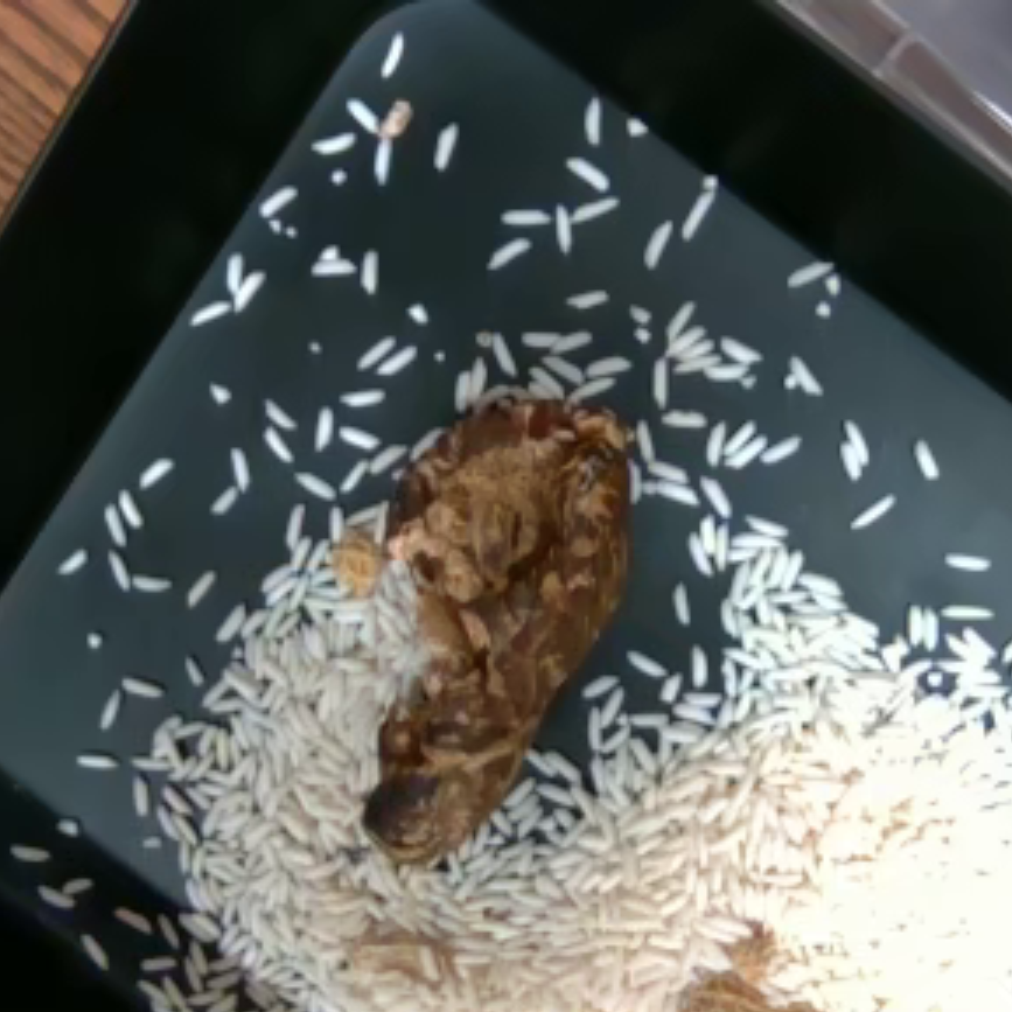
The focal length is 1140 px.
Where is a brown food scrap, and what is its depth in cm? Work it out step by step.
Pixel: (509, 520)
Endpoints: (486, 817), (519, 402)
Apparent size = √((519 - 486)² + (817 - 402)²) = 416 px
True size ≈ 5.8 cm
Depth = focal length · true size / apparent size = 1140 · 5.8 / 416 = 15.9 cm
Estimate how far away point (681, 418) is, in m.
0.170
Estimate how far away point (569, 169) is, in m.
0.166
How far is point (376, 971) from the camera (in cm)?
19.0
